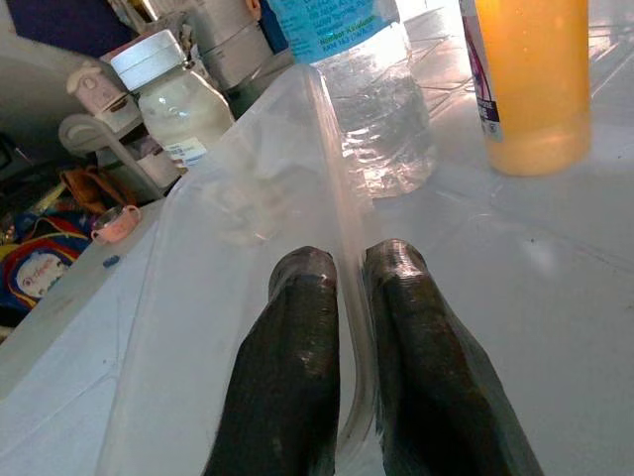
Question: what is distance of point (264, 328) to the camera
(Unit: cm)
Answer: around 6.6 centimeters

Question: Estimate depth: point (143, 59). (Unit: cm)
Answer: around 21.2 centimeters

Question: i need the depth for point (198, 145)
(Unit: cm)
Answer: around 23.1 centimeters

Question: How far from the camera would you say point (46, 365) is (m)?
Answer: around 0.276 meters

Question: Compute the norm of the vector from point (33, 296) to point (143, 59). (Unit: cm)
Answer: around 135.0 centimeters

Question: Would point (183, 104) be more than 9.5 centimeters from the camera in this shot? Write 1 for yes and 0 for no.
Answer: 1

